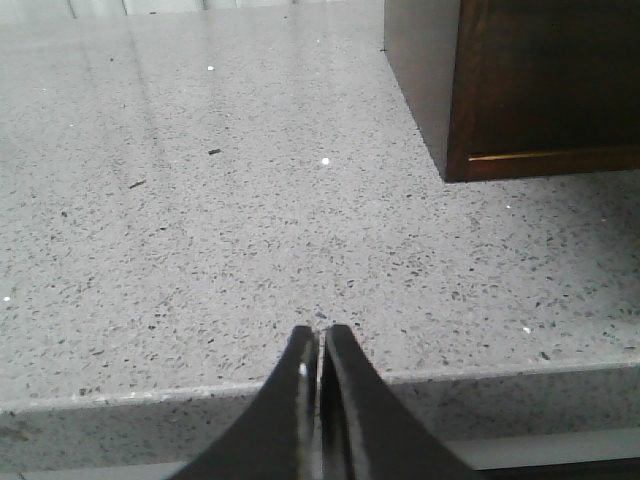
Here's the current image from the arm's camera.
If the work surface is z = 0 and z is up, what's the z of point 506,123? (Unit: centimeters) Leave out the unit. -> 3.3
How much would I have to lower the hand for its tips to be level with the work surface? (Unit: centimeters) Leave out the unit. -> 4.6
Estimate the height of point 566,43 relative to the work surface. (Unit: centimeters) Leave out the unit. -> 6.9
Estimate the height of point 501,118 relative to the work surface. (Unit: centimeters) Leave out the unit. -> 3.6
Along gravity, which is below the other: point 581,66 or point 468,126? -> point 468,126
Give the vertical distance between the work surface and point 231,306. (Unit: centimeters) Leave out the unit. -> 0.0
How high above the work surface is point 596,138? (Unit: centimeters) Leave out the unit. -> 2.0
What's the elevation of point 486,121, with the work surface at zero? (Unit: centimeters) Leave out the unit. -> 3.5
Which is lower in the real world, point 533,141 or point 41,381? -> point 41,381
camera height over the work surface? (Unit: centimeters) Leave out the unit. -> 13.9
